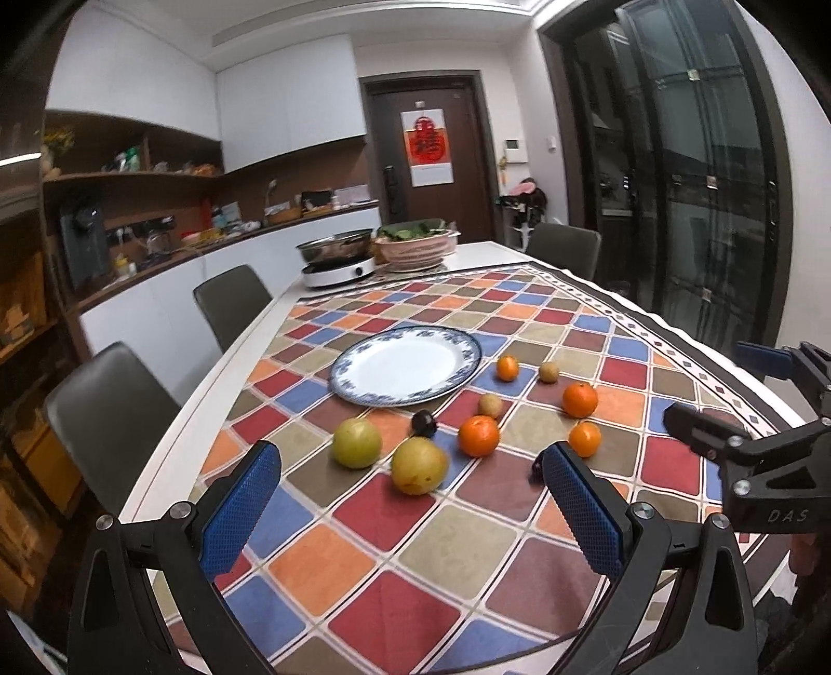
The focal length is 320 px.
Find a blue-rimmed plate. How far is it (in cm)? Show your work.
Position in the image: (414, 364)
Edge pixels: (330, 376), (481, 356)
Span in the image = sqrt((481 - 330)^2 + (376 - 356)^2) = 152 px
Physical span: about 21.1 cm
Depth = focal length * physical span / span in the image = 320 * 21.1 / 152 = 44.4 cm
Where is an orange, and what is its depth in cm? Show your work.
Position in the image: (480, 432)
Edge pixels: (478, 415), (478, 457)
Span in the image = 457 - 415 = 42 px
Physical span: about 3.8 cm
Depth = focal length * physical span / span in the image = 320 * 3.8 / 42 = 29.0 cm
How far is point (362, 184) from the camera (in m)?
2.085
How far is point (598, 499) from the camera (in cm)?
6.9
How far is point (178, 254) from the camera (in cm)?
118.5
